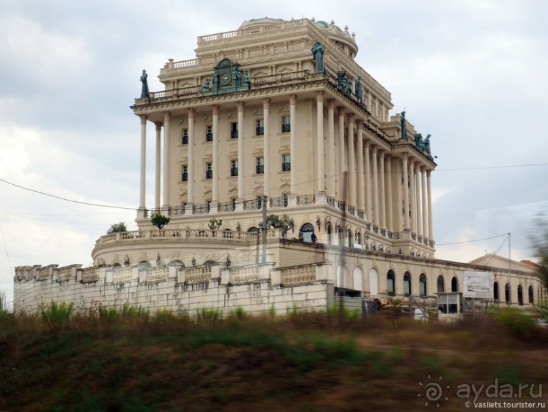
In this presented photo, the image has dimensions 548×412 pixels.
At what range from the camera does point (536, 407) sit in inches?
376

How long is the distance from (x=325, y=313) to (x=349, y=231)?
155 ft

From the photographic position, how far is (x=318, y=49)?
209 feet

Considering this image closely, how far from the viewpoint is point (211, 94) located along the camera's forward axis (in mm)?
66375

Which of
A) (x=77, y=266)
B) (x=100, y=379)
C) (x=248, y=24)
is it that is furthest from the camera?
(x=248, y=24)

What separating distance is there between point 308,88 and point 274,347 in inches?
2004

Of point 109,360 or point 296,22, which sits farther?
point 296,22

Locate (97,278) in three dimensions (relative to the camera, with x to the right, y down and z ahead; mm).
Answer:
(-8203, 3360, 34844)

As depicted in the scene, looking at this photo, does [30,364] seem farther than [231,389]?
Yes

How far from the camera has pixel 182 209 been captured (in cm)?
6606

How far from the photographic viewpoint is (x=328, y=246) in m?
42.1

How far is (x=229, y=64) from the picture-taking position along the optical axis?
220 feet

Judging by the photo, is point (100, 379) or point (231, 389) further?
point (100, 379)

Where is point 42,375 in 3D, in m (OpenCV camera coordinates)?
(-5.23, 3.83, 16.94)

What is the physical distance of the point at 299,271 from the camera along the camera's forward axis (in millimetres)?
24328

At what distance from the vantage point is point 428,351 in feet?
38.6

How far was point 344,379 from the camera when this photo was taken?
11.4 meters

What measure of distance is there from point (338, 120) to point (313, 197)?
1038 cm

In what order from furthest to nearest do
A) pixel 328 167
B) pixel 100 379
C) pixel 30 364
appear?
pixel 328 167 > pixel 30 364 > pixel 100 379

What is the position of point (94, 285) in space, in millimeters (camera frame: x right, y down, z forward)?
(-8300, 3649, 34594)

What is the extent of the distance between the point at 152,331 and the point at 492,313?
744 cm

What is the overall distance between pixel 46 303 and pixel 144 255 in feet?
32.8

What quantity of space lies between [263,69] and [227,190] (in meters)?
12.4
